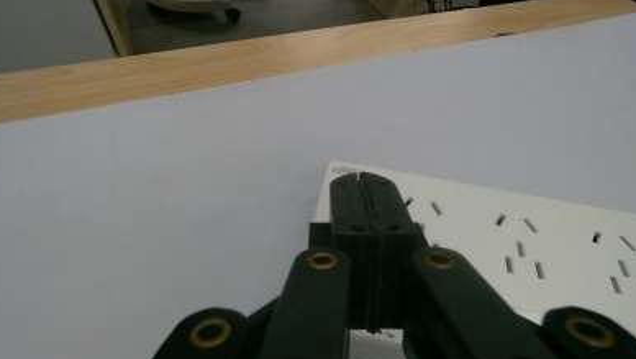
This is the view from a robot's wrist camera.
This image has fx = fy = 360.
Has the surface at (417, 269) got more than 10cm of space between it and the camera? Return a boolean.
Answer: False
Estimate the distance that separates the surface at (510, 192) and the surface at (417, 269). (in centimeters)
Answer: About 13.1cm.
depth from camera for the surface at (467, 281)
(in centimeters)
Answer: Estimated at 6.6cm.
